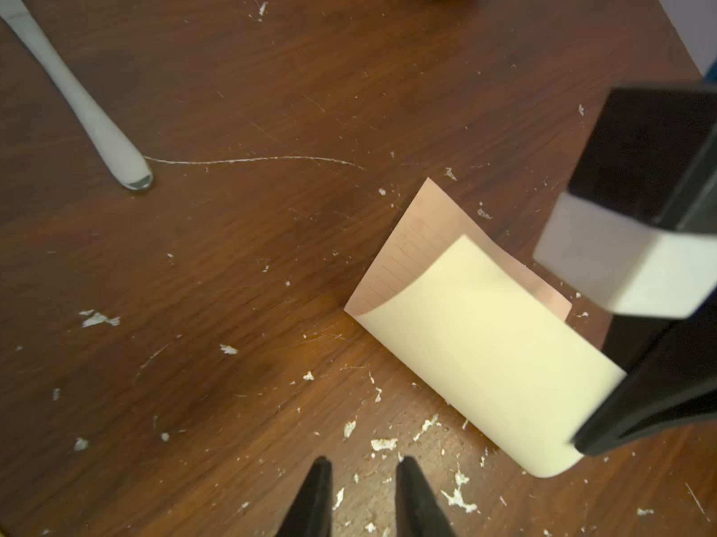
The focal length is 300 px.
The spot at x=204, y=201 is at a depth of 17 centimetres.
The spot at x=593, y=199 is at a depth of 8 centimetres.
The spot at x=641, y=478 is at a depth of 22 centimetres.
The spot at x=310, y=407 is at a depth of 16 centimetres.
